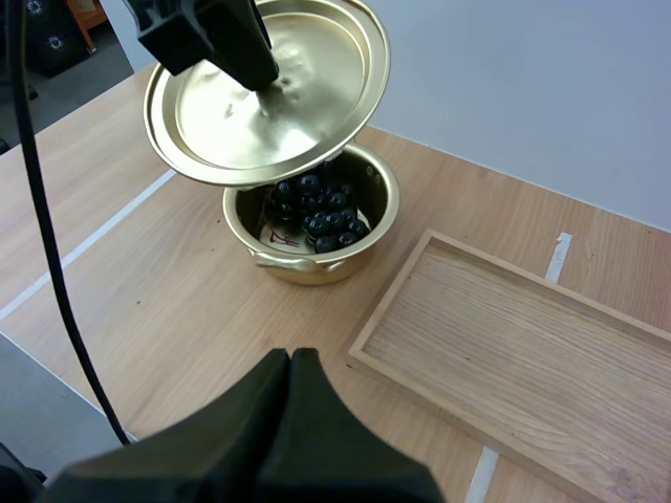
Which of these is closer to the viewer: the point at (241, 328) or the point at (16, 206)?
A) the point at (16, 206) B) the point at (241, 328)
B) the point at (241, 328)
Which of these is closer to the viewer: the point at (382, 231) or the point at (3, 284)?
A) the point at (3, 284) B) the point at (382, 231)
B) the point at (382, 231)
Which of these is closer to the viewer: the point at (96, 26) or the point at (287, 310)?
A) the point at (287, 310) B) the point at (96, 26)
A) the point at (287, 310)
depth of the point at (141, 257)
A) 42.9 centimeters B) 65.1 centimeters
A) 42.9 centimeters
How far does the point at (287, 310) sit from the point at (16, 206)?
A) 55.7 centimeters B) 23.4 centimeters C) 36.1 centimeters D) 15.2 centimeters
C) 36.1 centimeters
How long would a straight line from the point at (241, 328) to the point at (382, 231) be?
A) 15.8 centimeters B) 34.2 centimeters C) 7.3 centimeters D) 73.8 centimeters
A) 15.8 centimeters
